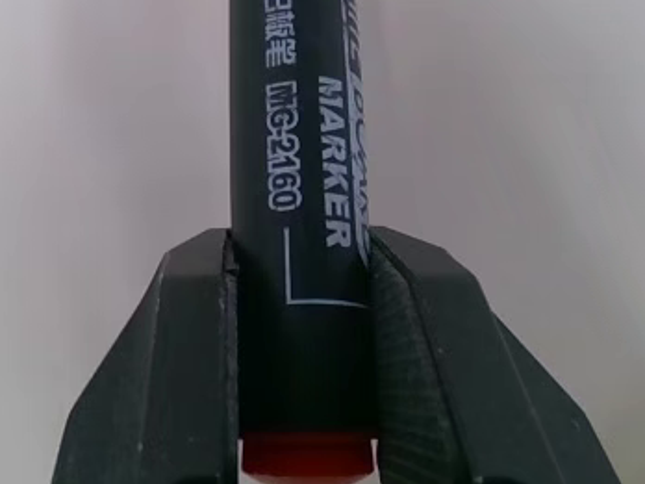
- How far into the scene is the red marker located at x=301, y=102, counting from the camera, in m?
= 0.092
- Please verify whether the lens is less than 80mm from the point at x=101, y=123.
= No.
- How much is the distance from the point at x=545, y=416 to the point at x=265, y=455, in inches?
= 1.2
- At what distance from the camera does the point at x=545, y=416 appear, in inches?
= 2.6
